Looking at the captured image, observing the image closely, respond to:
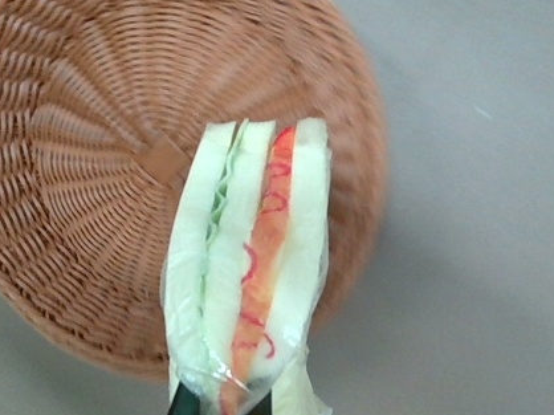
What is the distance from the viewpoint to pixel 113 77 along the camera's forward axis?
1.169 feet

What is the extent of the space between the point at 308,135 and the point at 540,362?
0.279 meters

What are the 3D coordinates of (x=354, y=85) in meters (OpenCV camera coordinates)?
(0.043, -0.067, 0.289)

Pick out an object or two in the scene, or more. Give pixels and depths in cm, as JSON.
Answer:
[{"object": "sandwich", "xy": [247, 263], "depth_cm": 14.9}, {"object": "basket", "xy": [52, 143], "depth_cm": 37.3}]

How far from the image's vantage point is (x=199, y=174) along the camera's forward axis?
0.569 feet

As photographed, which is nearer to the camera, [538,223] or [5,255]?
[538,223]

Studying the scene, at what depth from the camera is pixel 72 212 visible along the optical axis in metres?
0.380

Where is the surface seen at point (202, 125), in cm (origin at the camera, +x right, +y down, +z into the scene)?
(-5.1, -5.5, 35.1)

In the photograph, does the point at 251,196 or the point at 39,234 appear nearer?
the point at 251,196

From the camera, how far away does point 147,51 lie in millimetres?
350

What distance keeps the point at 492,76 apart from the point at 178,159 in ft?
0.696

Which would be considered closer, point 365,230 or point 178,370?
point 178,370

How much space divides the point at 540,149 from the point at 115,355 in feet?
1.027

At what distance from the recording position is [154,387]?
1.351 feet

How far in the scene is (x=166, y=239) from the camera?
1.212ft

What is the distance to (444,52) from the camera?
1.081 feet

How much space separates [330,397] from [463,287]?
0.425 feet

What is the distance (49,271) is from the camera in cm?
37.4
